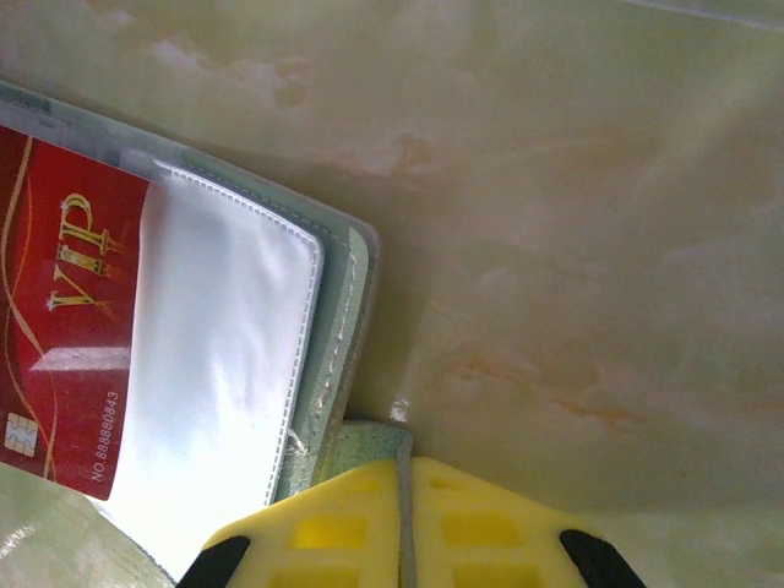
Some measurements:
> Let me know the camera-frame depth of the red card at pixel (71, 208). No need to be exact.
The red card sits about 0.11 metres away.
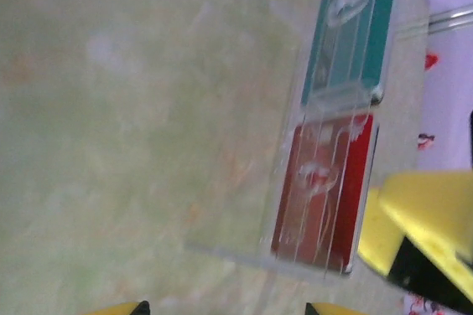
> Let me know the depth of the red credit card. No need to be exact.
The red credit card sits about 0.18 metres away.
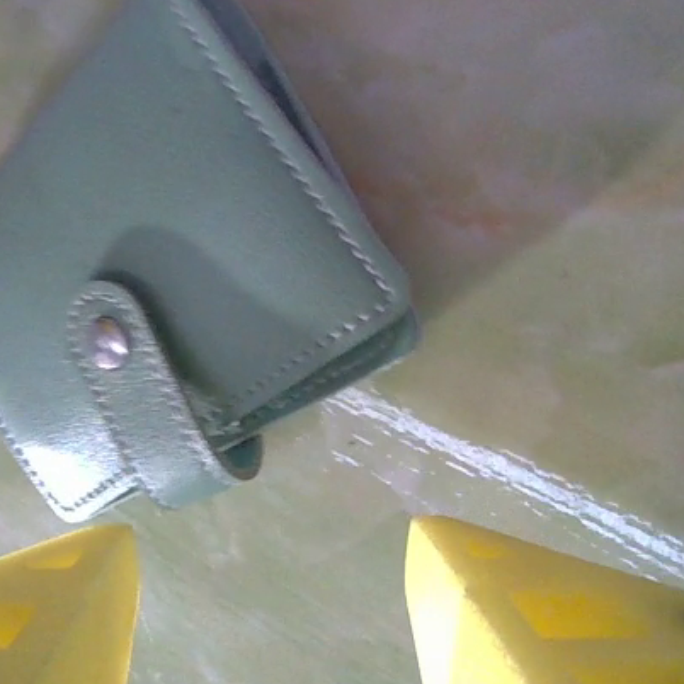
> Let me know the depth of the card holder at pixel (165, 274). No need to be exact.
The card holder at pixel (165, 274) sits about 0.12 metres away.
